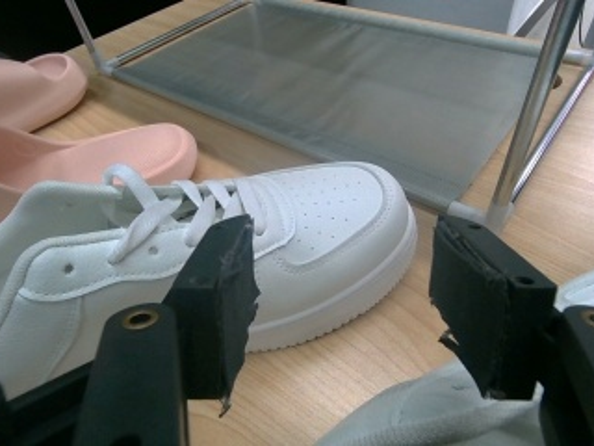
i need the depth for point [199, 275]
I need it in centimetres. Answer in a sentence.

That's 7.4 cm.

For this image, determine the depth of the two-tier metal rack near [335, 78]. I need it in centimetres. Tell me briefly.

Maybe 41.7 cm.

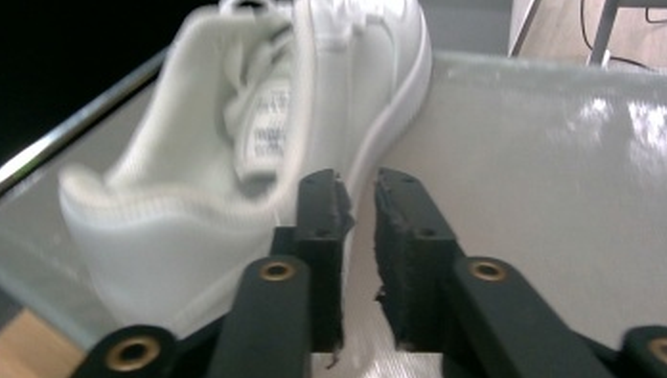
i need the depth for point [635, 167]
I need it in centimetres. Answer in a sentence.

That's 20.3 cm.

For this image, determine the depth of point [545, 150]. I need it in centimetres. Tell me briefly.

Maybe 22.2 cm.

